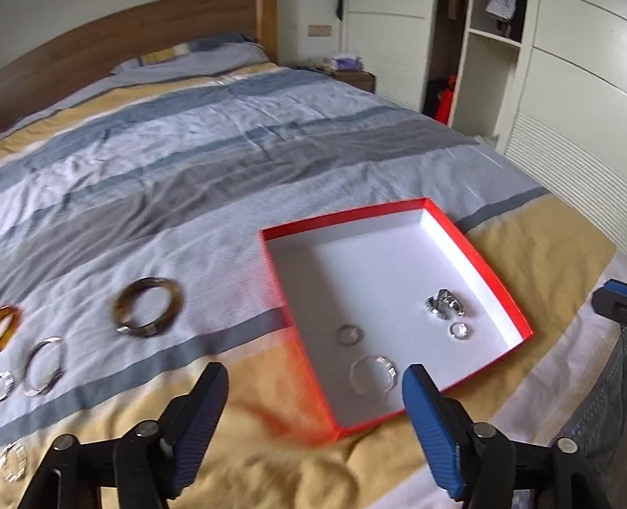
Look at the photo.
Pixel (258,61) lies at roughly 51 inches from the camera.
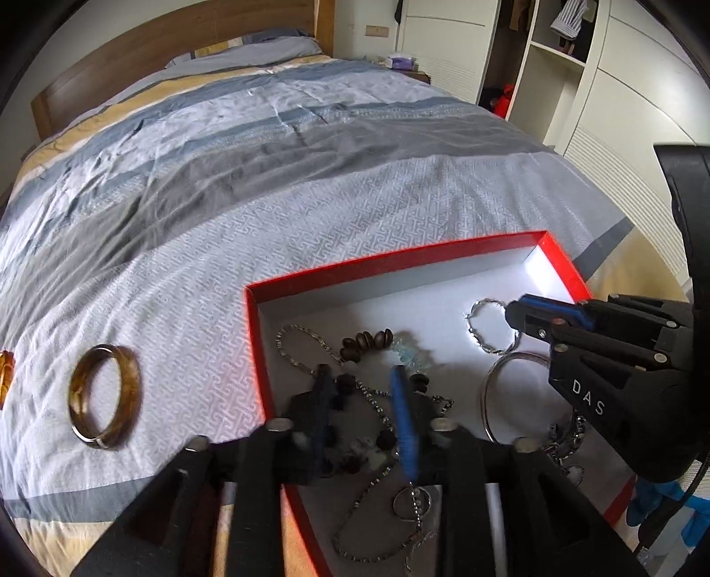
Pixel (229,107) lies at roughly 16 inches from the camera.
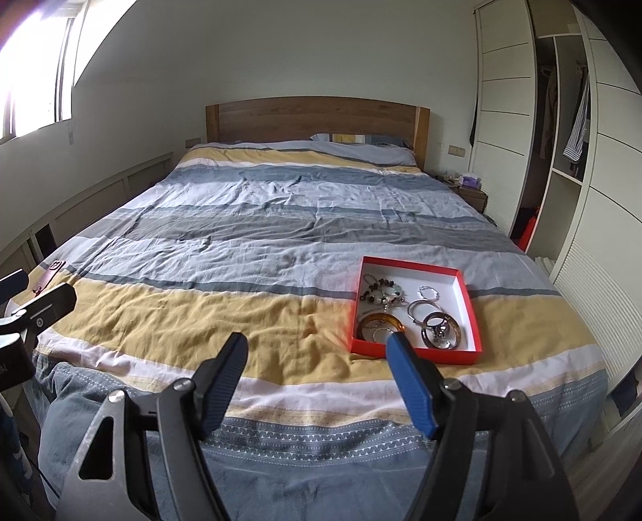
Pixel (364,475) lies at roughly 7 inches from the camera.
